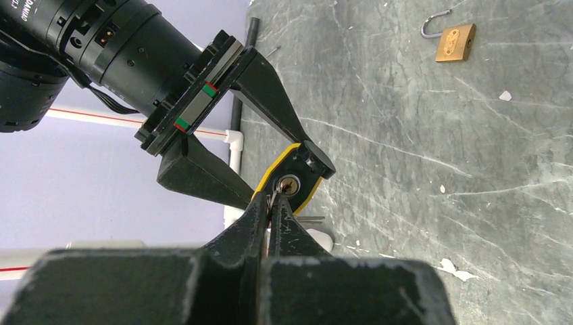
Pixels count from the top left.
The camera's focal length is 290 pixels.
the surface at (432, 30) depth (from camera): 34.1cm.
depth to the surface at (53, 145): 58.8cm.
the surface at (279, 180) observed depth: 17.4cm.
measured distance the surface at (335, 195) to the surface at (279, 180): 29.7cm.
